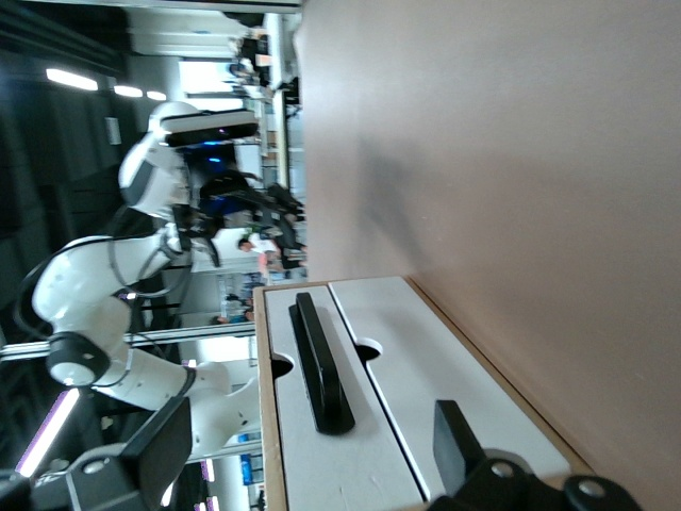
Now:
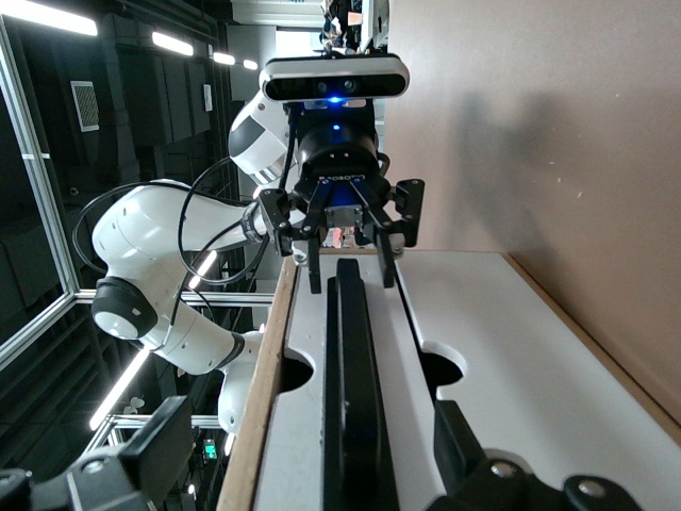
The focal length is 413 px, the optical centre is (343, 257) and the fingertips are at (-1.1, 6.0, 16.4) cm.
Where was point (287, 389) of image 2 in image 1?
[280, 375]
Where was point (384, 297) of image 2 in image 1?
[328, 314]
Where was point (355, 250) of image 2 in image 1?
[299, 283]
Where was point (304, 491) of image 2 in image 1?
[304, 419]
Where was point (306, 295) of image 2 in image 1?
[276, 319]
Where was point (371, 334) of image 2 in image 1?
[324, 338]
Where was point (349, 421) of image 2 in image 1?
[325, 376]
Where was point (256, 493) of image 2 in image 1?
[279, 424]
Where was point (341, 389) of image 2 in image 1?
[316, 363]
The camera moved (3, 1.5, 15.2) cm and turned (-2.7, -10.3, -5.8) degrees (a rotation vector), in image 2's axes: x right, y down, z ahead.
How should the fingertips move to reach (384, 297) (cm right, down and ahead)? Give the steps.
Match in image 1: (328, 314)
Lens distortion: small
Without the rotation = (328, 314) rotated by (2.7, 10.3, 5.8) degrees = (398, 297)
Parallax in x = 398 − 384 = 14 px
Pixels from centre = 398 − 343 = 55 px
Depth = (focal length × move right − pixels from centre × move ahead) / parallax = (413 × 3 − 55 × 15.2) / 14 = (1239 − 836) / 14 = 403 / 14 = 28.8 cm
Right of the camera = (x − centre x) × depth / focal length = (384 − 343) × 28.8 / 413 = 2.9 cm
Down from the camera = (y − centre y) × depth / focal length = (297 − 257) × 28.8 / 413 = 2.8 cm
From the fingertips = (right, down, depth) − fingertips = (2.9, 2.8, 28.8) − (-1.1, 6.0, 16.4) = (4.0, -3.2, 12.4) cm
If I closed now, would that point be between the fingertips? no
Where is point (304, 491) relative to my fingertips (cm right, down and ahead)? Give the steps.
Match in image 1: (304, 419)
Lens distortion: small
Without the rotation = (304, 419) rotated by (2.7, 10.3, 5.8) degrees = (363, 395)
Parallax in y = 395 − 491 = -96 px
Pixels from centre = 395 − 257 = 138 px
Depth = (focal length × move down − pixels from centre × move ahead) / parallax = (413 × 1.5 − 138 × 15.2) / (-96) = (619.5 − 2097.6) / (-96) = -1478.1 / (-96) = 15.4 cm
Right of the camera = (x − centre x) × depth / focal length = (304 − 343) × 15.4 / 413 = -1.5 cm
Down from the camera = (y − centre y) × depth / focal length = (491 − 257) × 15.4 / 413 = 8.7 cm
From the fingertips = (right, down, depth) − fingertips = (-1.5, 8.7, 15.4) − (-1.1, 6.0, 16.4) = (-0.4, 2.7, -1.0) cm
If I closed now, would that point be between the fingertips? no
